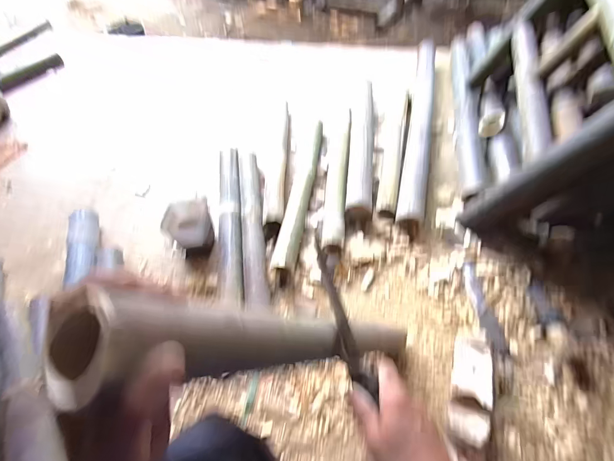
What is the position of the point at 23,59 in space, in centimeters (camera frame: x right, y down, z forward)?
(-120.2, -72.4, 143.7)

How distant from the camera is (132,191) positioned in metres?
1.099

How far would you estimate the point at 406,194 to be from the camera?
3.020ft

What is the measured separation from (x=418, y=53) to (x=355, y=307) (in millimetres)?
1116

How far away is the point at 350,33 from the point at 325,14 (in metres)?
0.250

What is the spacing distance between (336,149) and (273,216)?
1.116 feet

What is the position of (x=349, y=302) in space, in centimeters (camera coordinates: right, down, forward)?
(10.1, 17.2, 81.3)

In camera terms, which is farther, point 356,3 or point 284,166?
point 356,3

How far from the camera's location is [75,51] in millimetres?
1572

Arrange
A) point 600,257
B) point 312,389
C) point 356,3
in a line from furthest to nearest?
point 356,3, point 600,257, point 312,389

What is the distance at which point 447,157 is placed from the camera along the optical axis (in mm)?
1080

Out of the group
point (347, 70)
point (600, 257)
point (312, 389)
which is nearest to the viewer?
point (312, 389)

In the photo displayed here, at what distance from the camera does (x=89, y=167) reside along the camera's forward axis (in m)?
1.164

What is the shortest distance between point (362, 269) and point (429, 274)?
16.0cm

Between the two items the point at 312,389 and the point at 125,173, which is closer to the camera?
the point at 312,389

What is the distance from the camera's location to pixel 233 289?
811mm

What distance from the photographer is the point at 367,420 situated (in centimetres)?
36.1

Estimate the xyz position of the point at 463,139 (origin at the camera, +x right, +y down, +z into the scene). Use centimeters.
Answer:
(47.3, -27.3, 102.3)

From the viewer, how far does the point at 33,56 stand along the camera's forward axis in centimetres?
147.7

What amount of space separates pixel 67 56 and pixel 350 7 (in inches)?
62.72

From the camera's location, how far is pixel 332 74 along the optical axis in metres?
1.408

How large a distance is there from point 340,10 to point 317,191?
1.684m
